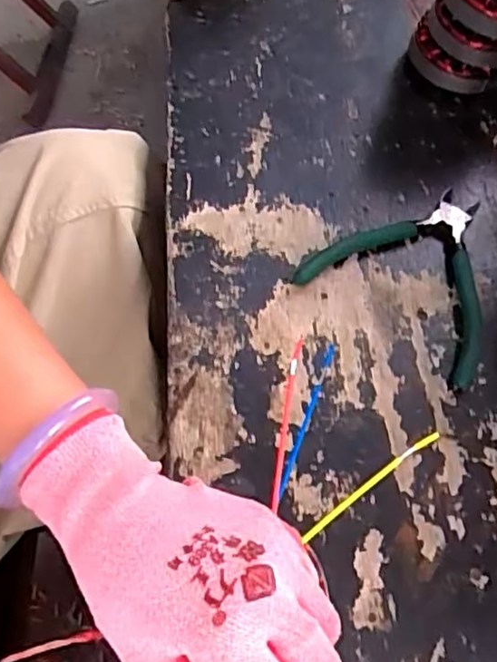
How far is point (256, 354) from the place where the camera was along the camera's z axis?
15.38 inches

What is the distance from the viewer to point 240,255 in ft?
1.379

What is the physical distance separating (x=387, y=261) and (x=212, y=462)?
0.600ft

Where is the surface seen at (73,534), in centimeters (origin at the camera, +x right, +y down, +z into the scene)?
(-7.2, 8.4, 27.1)

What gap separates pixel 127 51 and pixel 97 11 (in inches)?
11.25

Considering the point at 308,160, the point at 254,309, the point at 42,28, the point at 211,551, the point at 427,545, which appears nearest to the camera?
the point at 211,551

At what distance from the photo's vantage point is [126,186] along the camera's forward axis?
1.477 ft

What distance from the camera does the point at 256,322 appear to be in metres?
0.400

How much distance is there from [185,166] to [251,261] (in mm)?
98

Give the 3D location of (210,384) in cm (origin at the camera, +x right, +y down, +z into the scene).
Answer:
(-2.2, 3.1, 37.9)

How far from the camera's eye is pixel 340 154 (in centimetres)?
46.9

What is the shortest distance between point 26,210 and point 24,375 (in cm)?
16.4

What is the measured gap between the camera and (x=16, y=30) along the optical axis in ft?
4.564

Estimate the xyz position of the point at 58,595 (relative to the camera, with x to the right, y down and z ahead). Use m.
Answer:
(-0.242, 0.334, 0.844)

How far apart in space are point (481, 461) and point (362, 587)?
0.102 metres

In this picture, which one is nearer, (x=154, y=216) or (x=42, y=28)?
(x=154, y=216)

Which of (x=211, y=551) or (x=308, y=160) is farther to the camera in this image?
(x=308, y=160)

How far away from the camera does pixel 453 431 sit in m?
0.376

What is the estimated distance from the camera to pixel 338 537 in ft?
1.129

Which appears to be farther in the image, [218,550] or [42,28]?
[42,28]

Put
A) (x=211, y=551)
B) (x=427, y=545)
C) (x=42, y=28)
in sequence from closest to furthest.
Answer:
(x=211, y=551)
(x=427, y=545)
(x=42, y=28)

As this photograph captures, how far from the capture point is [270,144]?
467 mm

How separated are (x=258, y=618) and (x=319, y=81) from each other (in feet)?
1.366
